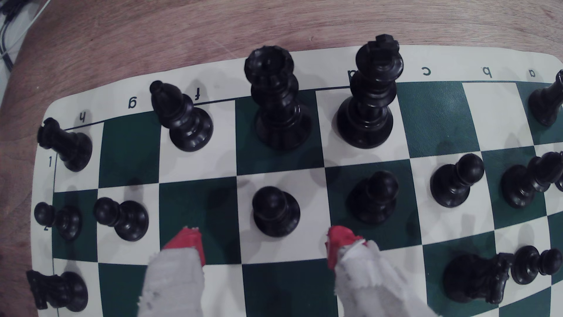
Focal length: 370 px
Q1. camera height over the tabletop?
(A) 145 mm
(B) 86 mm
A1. (A)

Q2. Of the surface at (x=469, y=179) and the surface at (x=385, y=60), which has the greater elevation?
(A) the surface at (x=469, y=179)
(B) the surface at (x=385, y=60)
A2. (B)

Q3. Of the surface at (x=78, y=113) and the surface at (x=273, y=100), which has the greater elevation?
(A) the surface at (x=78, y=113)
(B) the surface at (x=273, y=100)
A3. (B)

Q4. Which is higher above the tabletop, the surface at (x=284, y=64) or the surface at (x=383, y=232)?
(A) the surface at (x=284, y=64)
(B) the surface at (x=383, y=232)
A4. (A)

